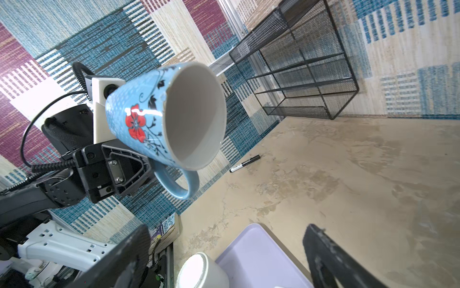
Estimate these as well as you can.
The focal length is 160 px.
On which side of the mug, left or right as the camera sees it, should a brace go so it doesn't tip when the gripper pushes it sideways?
Answer:
Left.
Which border of the frame, right or left, lies nearest the mug?
Answer:
Left.
